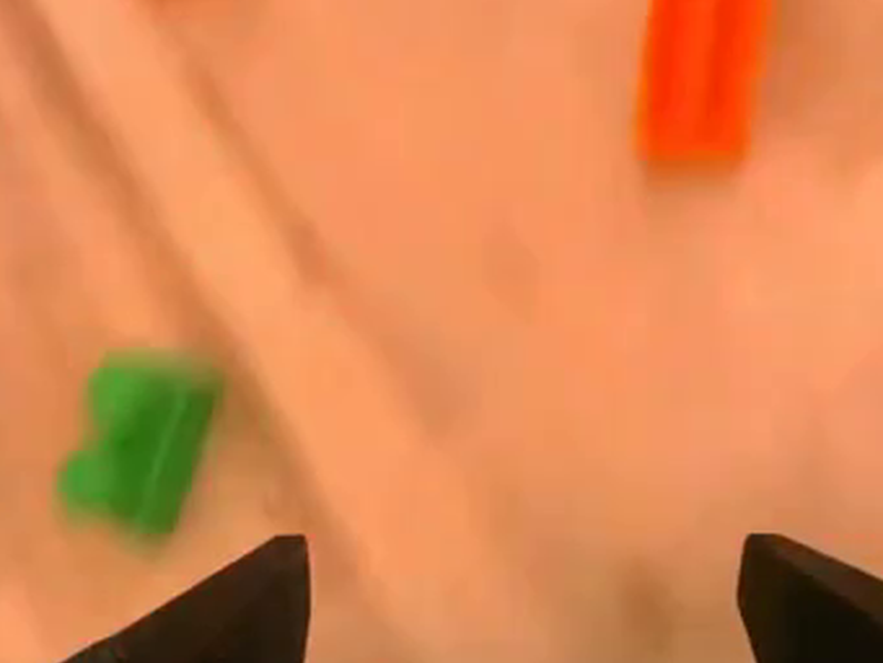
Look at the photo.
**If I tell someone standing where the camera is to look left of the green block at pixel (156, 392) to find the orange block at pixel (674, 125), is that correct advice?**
no

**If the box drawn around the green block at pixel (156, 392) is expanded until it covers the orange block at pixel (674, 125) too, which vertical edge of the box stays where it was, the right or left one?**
left

